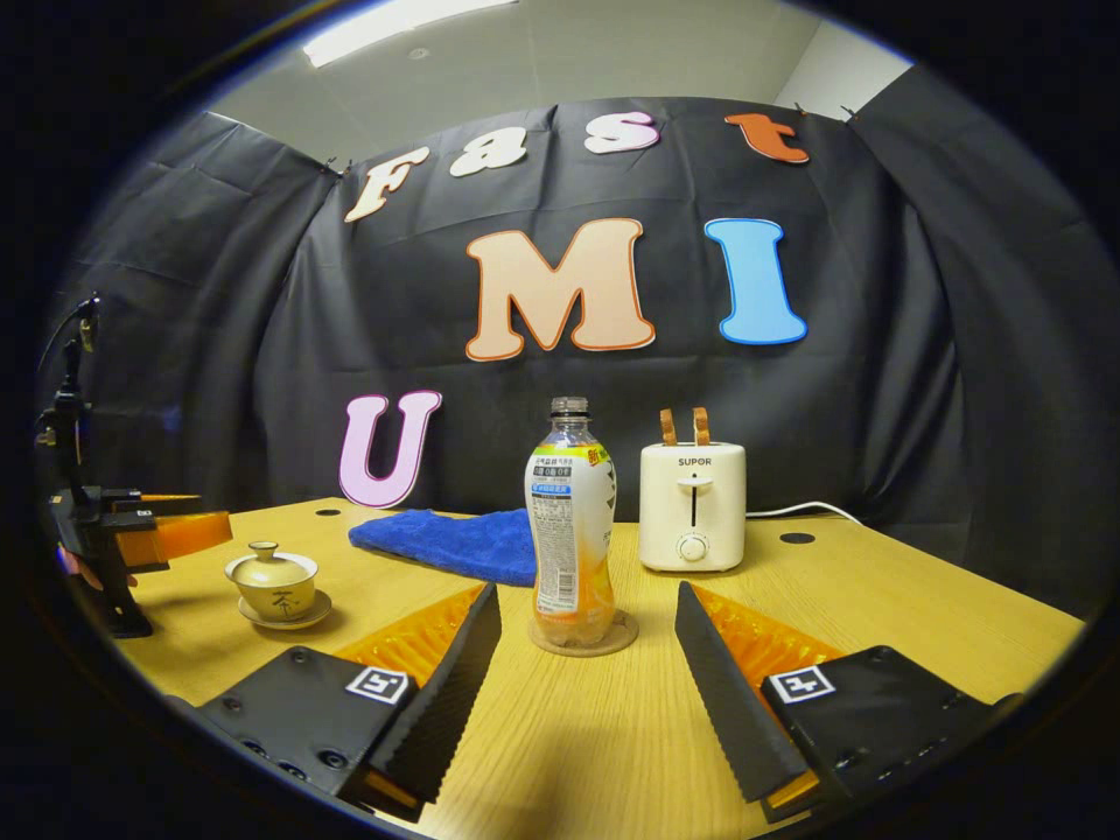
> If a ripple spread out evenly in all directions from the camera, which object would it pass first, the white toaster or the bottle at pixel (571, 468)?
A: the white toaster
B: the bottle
B
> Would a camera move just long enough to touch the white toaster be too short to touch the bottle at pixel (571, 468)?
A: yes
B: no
B
